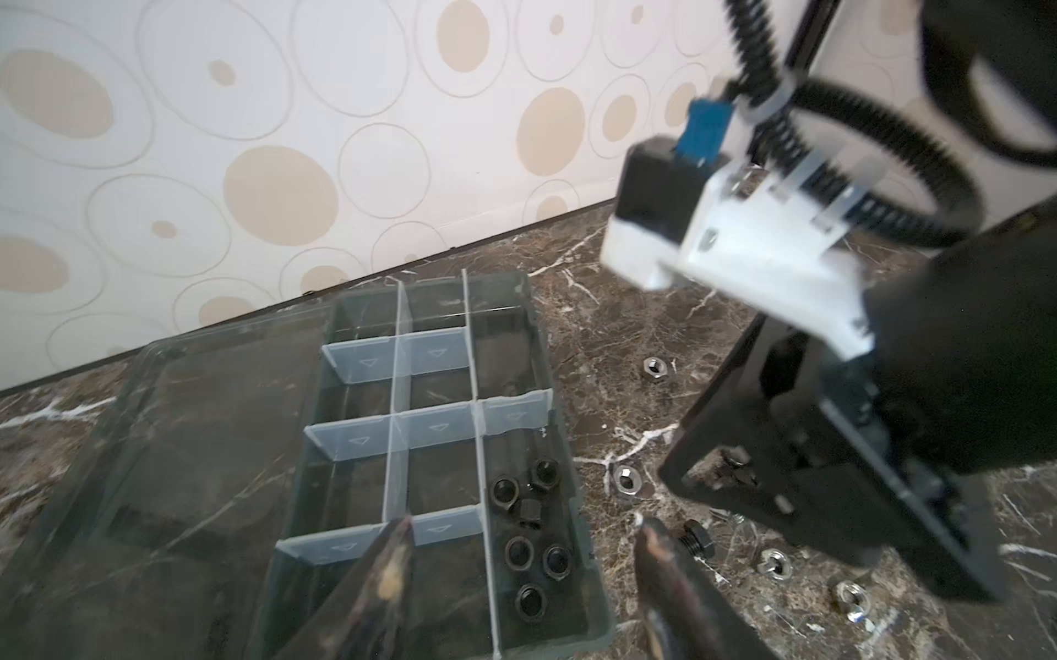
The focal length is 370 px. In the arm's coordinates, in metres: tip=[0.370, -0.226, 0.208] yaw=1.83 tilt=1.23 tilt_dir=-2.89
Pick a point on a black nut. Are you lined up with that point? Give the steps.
Black nut: at (504, 489)
Where the gripper would land, going straight down: (526, 637)
Gap right in the picture ≈ -0.016 m
Gap up in the picture ≈ 0.086 m
Picture right, in the arm's axes = (cos(yaw), sin(yaw)) = (cos(1.83), sin(1.83)) = (-0.256, 0.967)
Picture up, in the arm's axes = (-sin(yaw), cos(yaw)) = (-0.967, -0.256)
Move = gap right · picture right + gap up · picture up = -0.016 · (-0.256, 0.967) + 0.086 · (-0.967, -0.256) = (-0.079, -0.037) m
Target = tip + move = (0.370, -0.226) + (-0.079, -0.037) = (0.291, -0.263) m
Length of the move = √((-0.079)² + (-0.037)²) = 0.087 m
Lined up (within 0.02 m)? 0.087 ≥ 0.02, so no
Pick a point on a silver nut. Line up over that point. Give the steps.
Silver nut: at (655, 367)
Where the gripper would land, going straight down: (526, 637)
Gap right in the picture ≈ 0.131 m
Gap up in the picture ≈ 0.199 m
Picture right, in the arm's axes = (cos(yaw), sin(yaw)) = (cos(1.83), sin(1.83)) = (-0.256, 0.967)
Picture up, in the arm's axes = (-sin(yaw), cos(yaw)) = (-0.967, -0.256)
Move = gap right · picture right + gap up · picture up = 0.131 · (-0.256, 0.967) + 0.199 · (-0.967, -0.256) = (-0.226, 0.076) m
Target = tip + move = (0.370, -0.226) + (-0.226, 0.076) = (0.144, -0.150) m
Length of the move = √((-0.226)² + 0.076²) = 0.238 m
Lined up before the move (within 0.02 m)? 0.238 ≥ 0.02, so no
